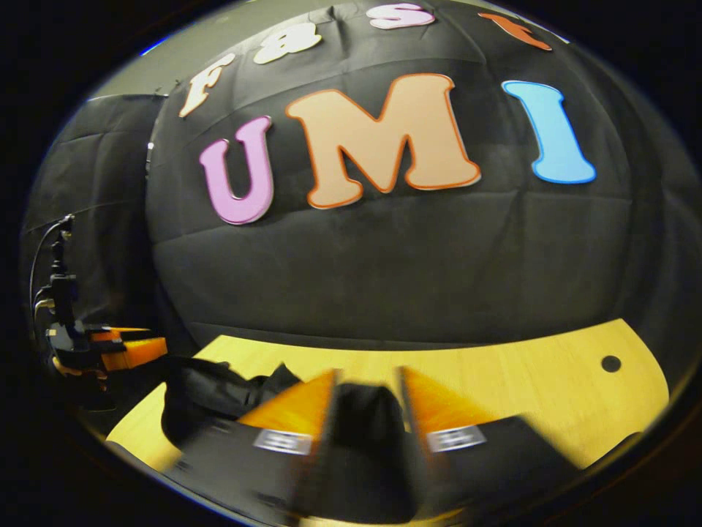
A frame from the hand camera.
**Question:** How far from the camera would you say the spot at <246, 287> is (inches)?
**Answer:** 25.0 inches

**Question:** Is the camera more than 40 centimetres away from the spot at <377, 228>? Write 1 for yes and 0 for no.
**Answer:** 1

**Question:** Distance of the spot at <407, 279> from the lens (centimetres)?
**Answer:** 49.1 centimetres

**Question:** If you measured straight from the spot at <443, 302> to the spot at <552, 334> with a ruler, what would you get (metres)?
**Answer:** 0.310 metres

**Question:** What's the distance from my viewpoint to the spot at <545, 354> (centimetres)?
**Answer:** 30.2 centimetres

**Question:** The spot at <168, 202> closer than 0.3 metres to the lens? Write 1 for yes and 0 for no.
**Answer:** 0

